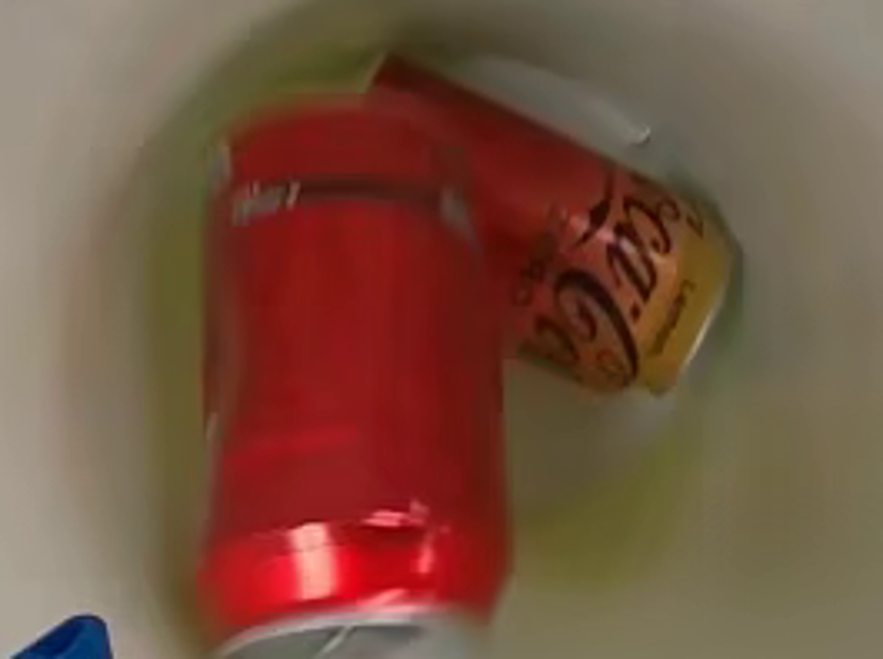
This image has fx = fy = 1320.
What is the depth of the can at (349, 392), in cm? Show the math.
Physical size ≈ 6.7 cm
Edges: (206, 389), (502, 397)
Size in pixels = sqrt((502 - 206)^2 + (397 - 389)^2) = 296 px
Distance = focal length * physical size / size in pixels = 1320 * 6.7 / 296 = 29.9 cm
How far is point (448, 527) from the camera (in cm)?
27.3
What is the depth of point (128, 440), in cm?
28.8
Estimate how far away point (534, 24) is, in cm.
36.0
